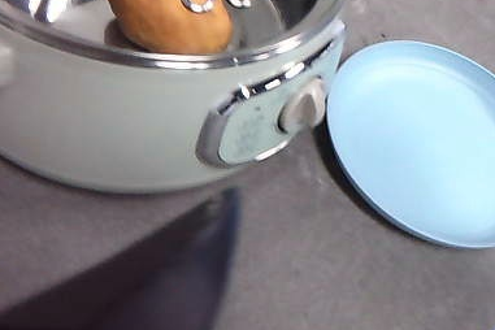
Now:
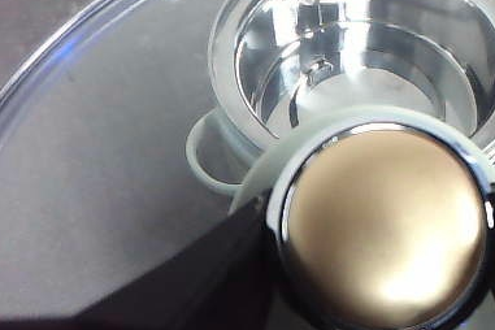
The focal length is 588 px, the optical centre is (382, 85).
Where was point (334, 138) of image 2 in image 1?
moved
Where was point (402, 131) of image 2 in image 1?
moved
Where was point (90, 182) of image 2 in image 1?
out of view
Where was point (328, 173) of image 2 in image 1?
moved
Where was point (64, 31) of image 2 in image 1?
out of view
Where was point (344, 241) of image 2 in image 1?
moved
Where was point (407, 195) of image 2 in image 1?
moved
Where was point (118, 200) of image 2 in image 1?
out of view
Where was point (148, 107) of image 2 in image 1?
out of view
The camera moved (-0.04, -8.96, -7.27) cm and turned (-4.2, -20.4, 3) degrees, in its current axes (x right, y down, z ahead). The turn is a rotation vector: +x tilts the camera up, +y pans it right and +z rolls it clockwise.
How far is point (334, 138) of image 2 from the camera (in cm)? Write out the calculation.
Same point in image 1: it moved, so can't triangulate
Depth ≈ 11.2 cm
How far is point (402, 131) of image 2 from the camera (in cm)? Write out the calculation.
Same point in image 1: it moved, so can't triangulate
Depth ≈ 11.3 cm
